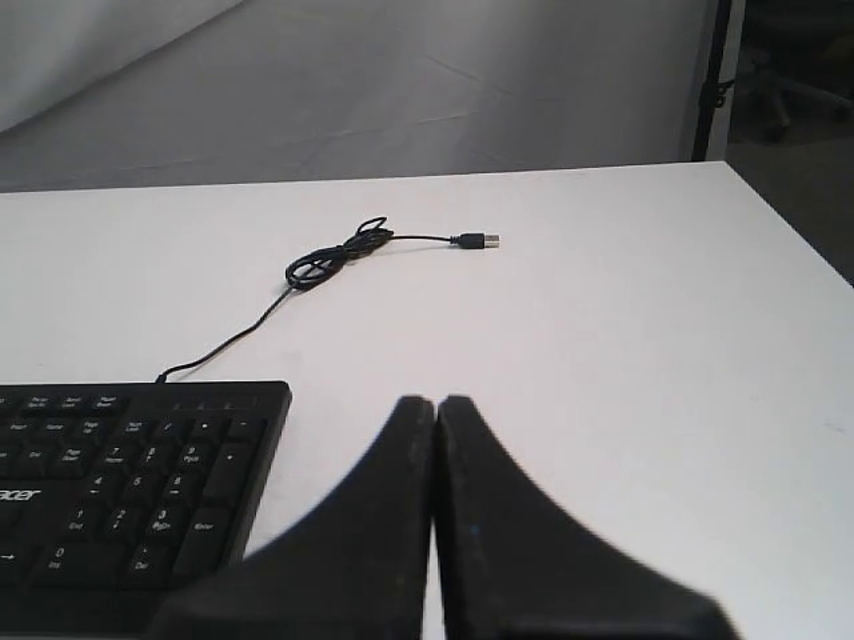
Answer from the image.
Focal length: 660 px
Taken left-right from the claw, the keyboard near 128,467 is located fifteen centimetres to the left.
